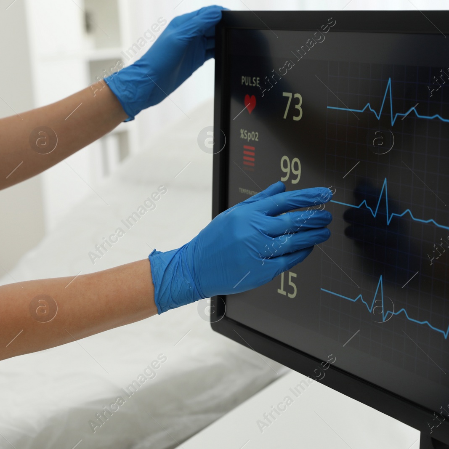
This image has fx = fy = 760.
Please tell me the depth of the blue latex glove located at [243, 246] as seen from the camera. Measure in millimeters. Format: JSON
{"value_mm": 811}
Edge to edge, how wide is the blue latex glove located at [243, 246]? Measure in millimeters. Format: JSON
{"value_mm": 89}
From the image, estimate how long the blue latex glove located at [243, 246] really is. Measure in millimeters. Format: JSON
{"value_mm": 215}
